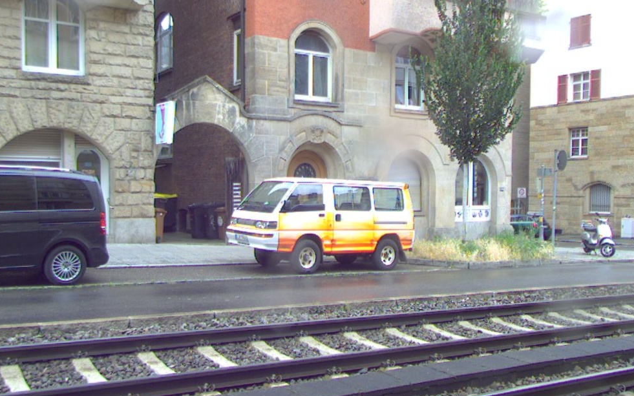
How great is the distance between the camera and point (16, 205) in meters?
9.79

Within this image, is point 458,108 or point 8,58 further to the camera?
point 458,108

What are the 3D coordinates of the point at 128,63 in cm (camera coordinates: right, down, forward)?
(-472, -324, 1569)

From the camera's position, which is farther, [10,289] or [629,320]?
[10,289]

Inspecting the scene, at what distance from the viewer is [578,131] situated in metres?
40.0

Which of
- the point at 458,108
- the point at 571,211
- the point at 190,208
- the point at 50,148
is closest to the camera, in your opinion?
the point at 50,148

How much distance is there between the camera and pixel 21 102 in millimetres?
14225

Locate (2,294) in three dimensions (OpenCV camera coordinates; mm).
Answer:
(-4595, 1354, 8935)

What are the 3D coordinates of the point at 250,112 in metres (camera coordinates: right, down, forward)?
(-1.89, -2.29, 17.74)

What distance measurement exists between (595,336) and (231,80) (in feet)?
45.7

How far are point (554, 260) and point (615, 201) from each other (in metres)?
23.2

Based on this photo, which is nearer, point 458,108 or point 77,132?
point 77,132

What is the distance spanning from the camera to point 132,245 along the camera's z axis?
14779 millimetres

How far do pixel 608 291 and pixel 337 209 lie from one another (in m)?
5.32

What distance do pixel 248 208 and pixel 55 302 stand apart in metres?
5.48

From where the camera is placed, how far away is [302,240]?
13290 millimetres

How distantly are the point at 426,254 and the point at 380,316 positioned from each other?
308 inches

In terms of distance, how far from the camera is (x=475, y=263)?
15990 mm

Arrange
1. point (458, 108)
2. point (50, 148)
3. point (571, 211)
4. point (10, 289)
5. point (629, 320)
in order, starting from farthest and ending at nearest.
point (571, 211), point (458, 108), point (50, 148), point (10, 289), point (629, 320)

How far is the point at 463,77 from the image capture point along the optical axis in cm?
1750

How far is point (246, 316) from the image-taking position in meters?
7.89

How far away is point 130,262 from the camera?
12.9 m

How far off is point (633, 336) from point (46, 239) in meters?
8.44
